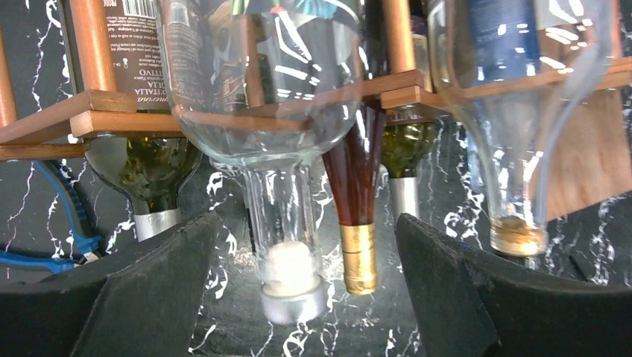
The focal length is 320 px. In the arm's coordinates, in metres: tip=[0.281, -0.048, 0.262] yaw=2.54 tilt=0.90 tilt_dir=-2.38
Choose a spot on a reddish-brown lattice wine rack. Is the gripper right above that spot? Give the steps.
Reddish-brown lattice wine rack: pixel (112, 111)
Where the gripper would land: (302, 218)
Error right in the picture: about -0.084 m
Error up in the picture: about 0.048 m
Picture right, in the arm's axes = (cos(yaw), sin(yaw)) = (cos(2.54), sin(2.54)) = (-0.824, 0.566)
Picture up, in the arm's axes = (-sin(yaw), cos(yaw)) = (-0.566, -0.824)
Move = error right * picture right + error up * picture up = -0.084 * (-0.824, 0.566) + 0.048 * (-0.566, -0.824) = (0.042, -0.087) m
New position = tip + move = (0.281, -0.048) + (0.042, -0.087) = (0.323, -0.135) m
Distance to move = sqrt(0.042^2 + (-0.087)^2) = 0.097 m
Lined up (within 0.02 m)? 0.097 >= 0.02, so no
